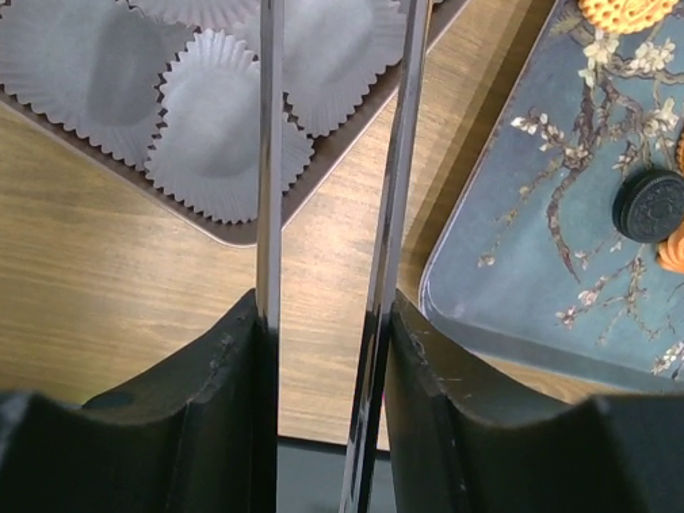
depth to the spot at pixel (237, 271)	27.9 cm.
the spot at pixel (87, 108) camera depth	19.7 cm.
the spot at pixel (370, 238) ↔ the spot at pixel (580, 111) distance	13.5 cm.
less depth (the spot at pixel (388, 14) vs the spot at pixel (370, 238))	The spot at pixel (388, 14).
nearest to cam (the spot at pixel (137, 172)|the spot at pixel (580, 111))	The spot at pixel (137, 172).
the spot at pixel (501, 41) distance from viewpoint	26.6 cm.
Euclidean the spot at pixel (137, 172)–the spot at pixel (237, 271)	8.4 cm.
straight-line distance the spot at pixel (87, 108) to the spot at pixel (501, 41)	19.9 cm.
